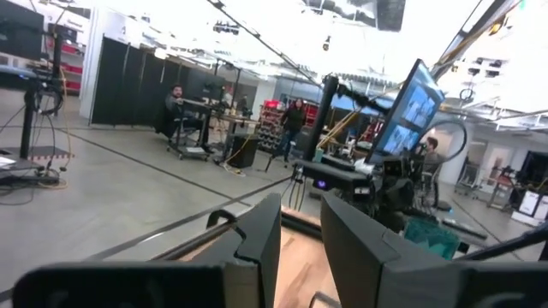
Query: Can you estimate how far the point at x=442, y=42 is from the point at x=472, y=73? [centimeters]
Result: 136.5 centimeters.
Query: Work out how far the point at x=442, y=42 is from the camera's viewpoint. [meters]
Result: 3.691 meters.
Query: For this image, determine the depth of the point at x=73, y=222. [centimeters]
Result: 197.7 centimeters.
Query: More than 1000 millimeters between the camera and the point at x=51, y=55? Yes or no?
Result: Yes.
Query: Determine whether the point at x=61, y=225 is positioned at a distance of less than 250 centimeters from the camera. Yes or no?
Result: Yes.
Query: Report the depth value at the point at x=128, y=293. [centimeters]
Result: 3.5 centimeters.
